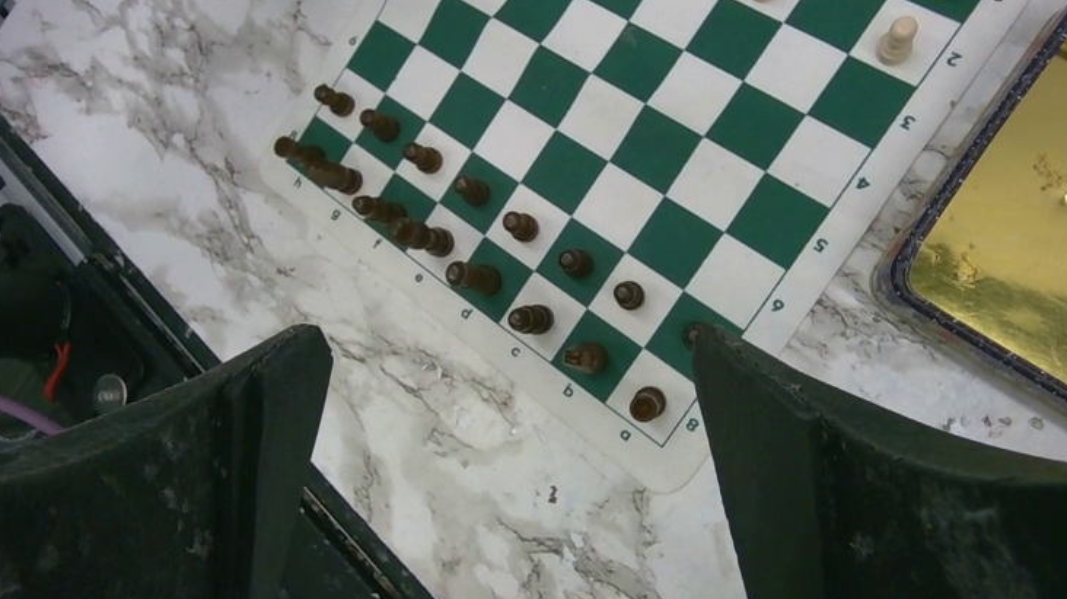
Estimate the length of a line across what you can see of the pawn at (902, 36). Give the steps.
Physical size ≈ 2.4 cm
Endpoints: (882, 61), (916, 21)
Apparent size = sqrt((916 - 882)^2 + (61 - 21)^2) = 52 px
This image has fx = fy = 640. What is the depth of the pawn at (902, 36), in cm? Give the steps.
Depth = focal length * physical size / apparent size = 640 * 2.4 / 52 = 29.5 cm
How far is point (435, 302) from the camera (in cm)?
37.6
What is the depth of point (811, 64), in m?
0.328
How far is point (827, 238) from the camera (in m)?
0.315
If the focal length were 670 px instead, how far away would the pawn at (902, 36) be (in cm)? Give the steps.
Depth = focal length * physical size / apparent size = 670 * 2.4 / 52 = 30.9 cm
